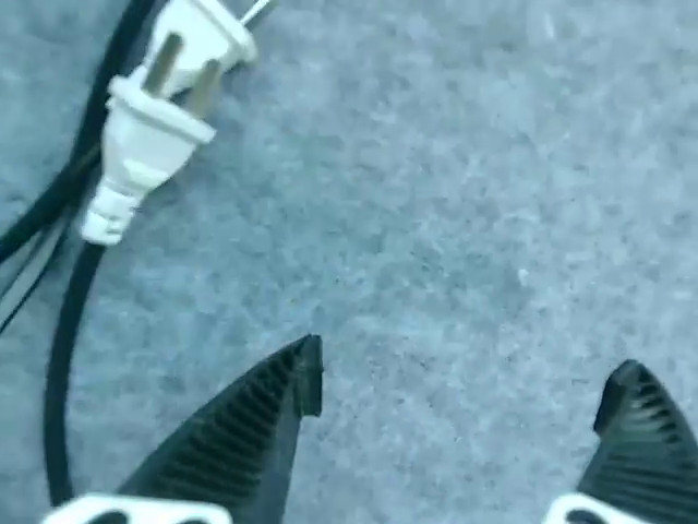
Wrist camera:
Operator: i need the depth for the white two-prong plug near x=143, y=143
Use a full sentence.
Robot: The white two-prong plug near x=143, y=143 has a depth from the camera of 11.6 centimetres.
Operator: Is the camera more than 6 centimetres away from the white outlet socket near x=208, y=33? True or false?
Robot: True.
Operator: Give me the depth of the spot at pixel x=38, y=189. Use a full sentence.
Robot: The spot at pixel x=38, y=189 sits 13.0 centimetres from the camera.
